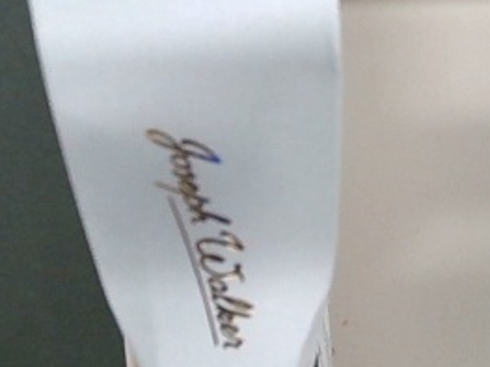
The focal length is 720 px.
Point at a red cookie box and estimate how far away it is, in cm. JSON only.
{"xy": [185, 136], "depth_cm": 10.0}
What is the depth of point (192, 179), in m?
0.102
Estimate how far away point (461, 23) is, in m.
0.245
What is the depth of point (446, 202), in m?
0.254
